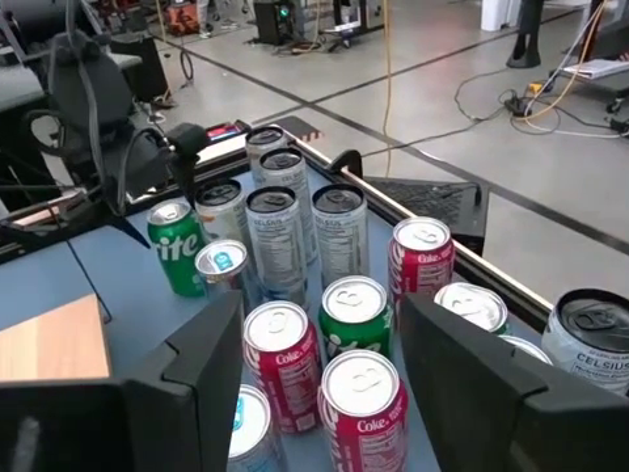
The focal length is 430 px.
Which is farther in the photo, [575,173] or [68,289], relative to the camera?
[575,173]

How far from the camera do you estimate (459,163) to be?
8.036ft

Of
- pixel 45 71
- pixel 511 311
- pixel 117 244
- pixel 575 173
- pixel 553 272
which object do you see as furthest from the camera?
pixel 575 173

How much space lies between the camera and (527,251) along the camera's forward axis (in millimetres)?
1787

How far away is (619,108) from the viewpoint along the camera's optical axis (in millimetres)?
2652

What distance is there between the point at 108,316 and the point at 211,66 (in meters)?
4.862

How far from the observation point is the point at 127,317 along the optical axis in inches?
21.74

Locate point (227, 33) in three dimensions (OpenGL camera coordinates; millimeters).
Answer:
(-1210, 2792, -5791)

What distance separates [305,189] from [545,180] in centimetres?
206.0

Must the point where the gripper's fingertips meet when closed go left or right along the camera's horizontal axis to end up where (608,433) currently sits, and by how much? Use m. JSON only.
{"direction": "right", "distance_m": 0.028}

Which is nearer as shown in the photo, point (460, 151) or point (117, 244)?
point (117, 244)

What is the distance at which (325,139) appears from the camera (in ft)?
9.603

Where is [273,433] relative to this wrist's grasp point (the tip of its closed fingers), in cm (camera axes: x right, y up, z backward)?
(-3.3, -11.1, -16.8)

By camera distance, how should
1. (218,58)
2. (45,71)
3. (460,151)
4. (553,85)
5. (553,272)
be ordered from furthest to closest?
(218,58) → (553,85) → (460,151) → (553,272) → (45,71)

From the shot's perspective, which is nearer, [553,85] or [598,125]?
[598,125]

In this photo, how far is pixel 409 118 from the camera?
3.037m

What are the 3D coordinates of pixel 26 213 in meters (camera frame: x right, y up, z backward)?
(-0.538, 0.043, -0.762)

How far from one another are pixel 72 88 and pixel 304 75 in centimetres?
408.7

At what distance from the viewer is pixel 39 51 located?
0.364m

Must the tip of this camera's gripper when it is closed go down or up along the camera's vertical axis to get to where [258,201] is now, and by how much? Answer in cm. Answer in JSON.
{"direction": "up", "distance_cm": 5.6}

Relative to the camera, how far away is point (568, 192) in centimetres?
209.0

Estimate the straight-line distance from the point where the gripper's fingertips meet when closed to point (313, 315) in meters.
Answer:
0.416

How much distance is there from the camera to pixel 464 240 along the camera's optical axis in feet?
3.427

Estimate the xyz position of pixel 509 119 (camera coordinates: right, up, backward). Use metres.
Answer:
(1.261, 0.754, -2.808)

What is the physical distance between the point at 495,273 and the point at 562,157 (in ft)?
7.226

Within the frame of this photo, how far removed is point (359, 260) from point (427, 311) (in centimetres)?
35.7

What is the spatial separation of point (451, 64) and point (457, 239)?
10.913 ft
